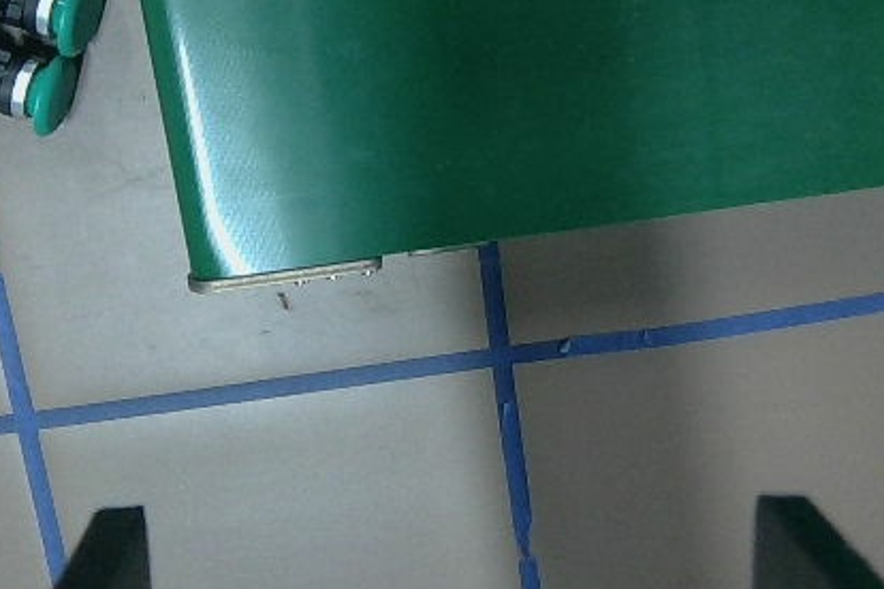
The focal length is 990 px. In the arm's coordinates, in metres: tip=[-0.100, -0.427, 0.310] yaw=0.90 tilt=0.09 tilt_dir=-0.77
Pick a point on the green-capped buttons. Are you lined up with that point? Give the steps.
Green-capped buttons: pixel (22, 86)
Going straight down, the gripper lands at: (402, 190)
Offset right in the picture ≈ -0.166 m
Offset up in the picture ≈ 0.040 m
Picture right, in the arm's axes = (cos(yaw), sin(yaw)) = (cos(0.90), sin(0.90)) = (0.622, 0.783)
Picture up, in the arm's axes = (-sin(yaw), cos(yaw)) = (-0.783, 0.622)
Move = offset right × picture right + offset up × picture up = -0.166 × (0.622, 0.783) + 0.040 × (-0.783, 0.622) = (-0.135, -0.105) m
New position = tip + move = (-0.100, -0.427) + (-0.135, -0.105) = (-0.235, -0.532) m
Length of the move = √((-0.135)² + (-0.105)²) = 0.171 m
Lined up (within 0.02 m)? 0.171 ≥ 0.02, so no
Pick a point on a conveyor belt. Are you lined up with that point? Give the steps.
Conveyor belt: pixel (596, 37)
Going straight down, the gripper lands at: (402, 190)
Offset right in the picture ≈ 0.077 m
Offset up in the picture ≈ 0.061 m
Picture right, in the arm's axes = (cos(yaw), sin(yaw)) = (cos(0.90), sin(0.90)) = (0.622, 0.783)
Picture up, in the arm's axes = (-sin(yaw), cos(yaw)) = (-0.783, 0.622)
Move = offset right × picture right + offset up × picture up = 0.077 × (0.622, 0.783) + 0.061 × (-0.783, 0.622) = (0.000, 0.098) m
New position = tip + move = (-0.100, -0.427) + (0.000, 0.098) = (-0.100, -0.329) m
Length of the move = √(0.000² + 0.098²) = 0.098 m
Lined up (within 0.02 m)? 0.098 ≥ 0.02, so no
